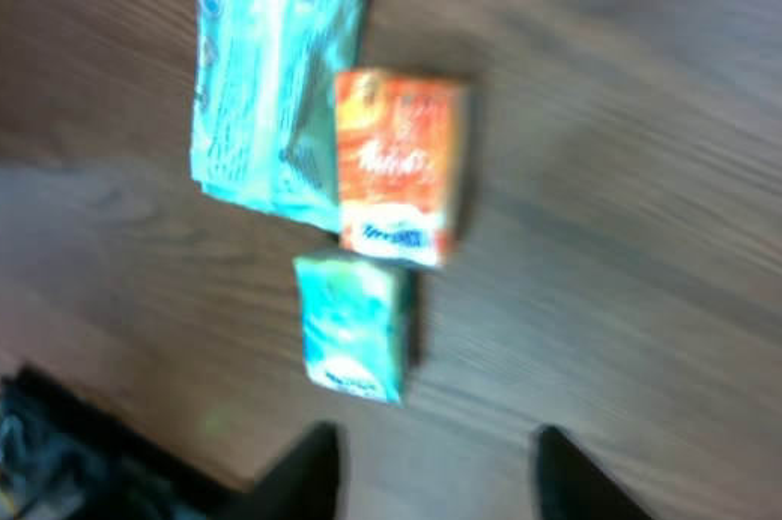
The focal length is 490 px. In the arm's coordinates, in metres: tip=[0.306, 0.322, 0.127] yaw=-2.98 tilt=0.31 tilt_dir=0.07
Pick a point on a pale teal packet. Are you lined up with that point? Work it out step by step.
Pale teal packet: pixel (277, 44)
Where the gripper would land: (537, 233)
Error right in the image ≈ -0.103 m
Error up in the image ≈ 0.076 m
Image right, in the arm's axes = (cos(yaw), sin(yaw)) = (cos(-2.98), sin(-2.98)) = (-0.987, -0.161)
Image up, in the arm's axes = (-sin(yaw), cos(yaw)) = (0.161, -0.987)
Move = error right * image right + error up * image up = -0.103 * (-0.987, -0.161) + 0.076 * (0.161, -0.987) = (0.114, -0.058) m
New position = tip + move = (0.306, 0.322) + (0.114, -0.058) = (0.420, 0.264) m
Distance to move = sqrt(0.114^2 + (-0.058)^2) = 0.128 m
Lined up (within 0.02 m)? 0.128 >= 0.02, so no
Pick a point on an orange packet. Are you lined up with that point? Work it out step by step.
Orange packet: pixel (402, 111)
Where the gripper would land: (537, 233)
Error right in the image ≈ -0.050 m
Error up in the image ≈ 0.052 m
Image right, in the arm's axes = (cos(yaw), sin(yaw)) = (cos(-2.98), sin(-2.98)) = (-0.987, -0.161)
Image up, in the arm's axes = (-sin(yaw), cos(yaw)) = (0.161, -0.987)
Move = error right * image right + error up * image up = -0.050 * (-0.987, -0.161) + 0.052 * (0.161, -0.987) = (0.058, -0.043) m
New position = tip + move = (0.306, 0.322) + (0.058, -0.043) = (0.364, 0.279) m
Distance to move = sqrt(0.058^2 + (-0.043)^2) = 0.072 m
Lined up (within 0.02 m)? 0.072 >= 0.02, so no
